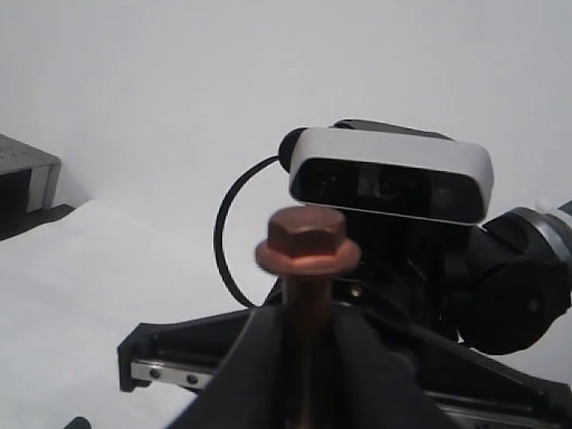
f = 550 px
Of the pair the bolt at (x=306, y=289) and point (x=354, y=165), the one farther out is point (x=354, y=165).
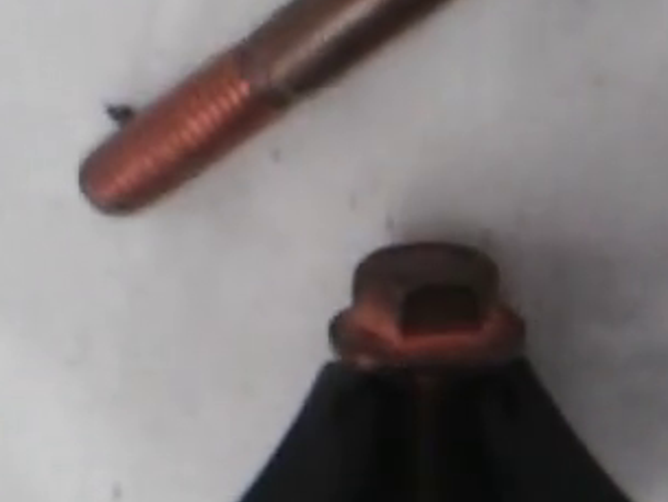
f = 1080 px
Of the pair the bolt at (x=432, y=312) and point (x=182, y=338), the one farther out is point (x=182, y=338).
